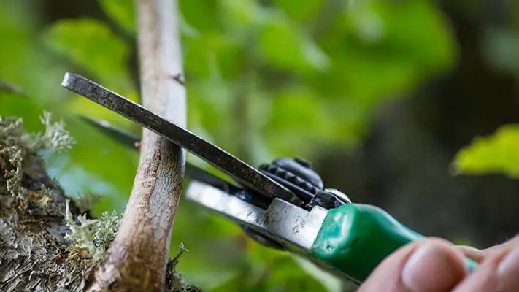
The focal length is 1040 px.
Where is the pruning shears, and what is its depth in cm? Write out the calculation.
Position in the image: (268, 195)
Opposite edges: (61, 84), (473, 268)
Span in the image = √((473 − 61)² + (268 − 84)²) = 451 px
Physical span ≈ 12.1 cm
Distance = focal length × physical span / span in the image = 1040 × 12.1 / 451 = 27.9 cm
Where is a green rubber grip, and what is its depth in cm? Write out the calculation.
Position in the image: (360, 239)
Opposite edges: (317, 239), (476, 263)
Span in the image = √((476 − 317)² + (263 − 239)²) = 161 px
Physical span ≈ 4.0 cm
Distance = focal length × physical span / span in the image = 1040 × 4.0 / 161 = 25.8 cm
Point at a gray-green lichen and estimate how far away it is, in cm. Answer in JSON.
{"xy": [20, 147], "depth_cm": 32.1}
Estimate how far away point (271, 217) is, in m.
0.289
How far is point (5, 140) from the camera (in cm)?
32.5
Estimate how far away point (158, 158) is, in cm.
28.9
